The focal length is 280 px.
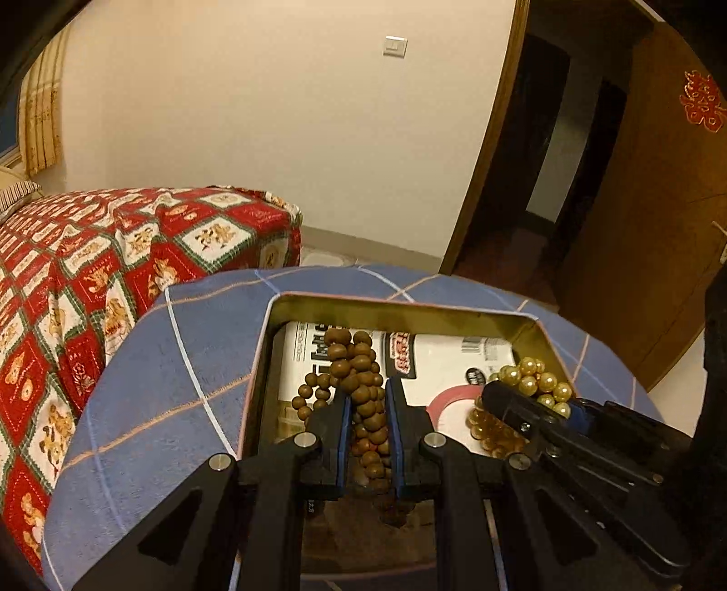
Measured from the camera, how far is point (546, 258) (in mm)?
1949

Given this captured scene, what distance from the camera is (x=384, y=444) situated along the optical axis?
0.349 feet

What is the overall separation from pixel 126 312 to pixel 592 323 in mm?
1609

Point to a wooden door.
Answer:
[659, 182]

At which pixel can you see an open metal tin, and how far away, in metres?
(399,313), 0.183 metres

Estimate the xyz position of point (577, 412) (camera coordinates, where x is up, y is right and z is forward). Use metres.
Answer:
(-0.051, 0.110, 0.108)

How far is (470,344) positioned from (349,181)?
3.712ft

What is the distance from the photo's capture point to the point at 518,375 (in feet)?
0.474

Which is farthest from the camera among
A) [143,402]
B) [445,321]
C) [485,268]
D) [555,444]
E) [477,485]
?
[485,268]

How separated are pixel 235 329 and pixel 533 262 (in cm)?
215.9

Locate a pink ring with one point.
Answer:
(449, 396)

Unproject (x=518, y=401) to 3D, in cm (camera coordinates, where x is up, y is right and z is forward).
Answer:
(-4.3, 7.4, 11.6)

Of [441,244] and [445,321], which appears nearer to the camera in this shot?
[445,321]

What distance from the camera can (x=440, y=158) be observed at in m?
1.019

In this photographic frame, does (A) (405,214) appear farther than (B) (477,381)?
Yes

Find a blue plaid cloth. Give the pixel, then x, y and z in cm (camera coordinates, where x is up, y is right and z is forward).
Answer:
(181, 363), at (-3.4, -12.4, 15.6)

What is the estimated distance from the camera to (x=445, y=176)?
3.512 feet

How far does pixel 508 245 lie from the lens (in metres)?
1.951

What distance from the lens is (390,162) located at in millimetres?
1067

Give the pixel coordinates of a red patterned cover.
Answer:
(90, 281)

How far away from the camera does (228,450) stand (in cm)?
13.1

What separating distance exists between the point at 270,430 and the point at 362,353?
0.248 ft
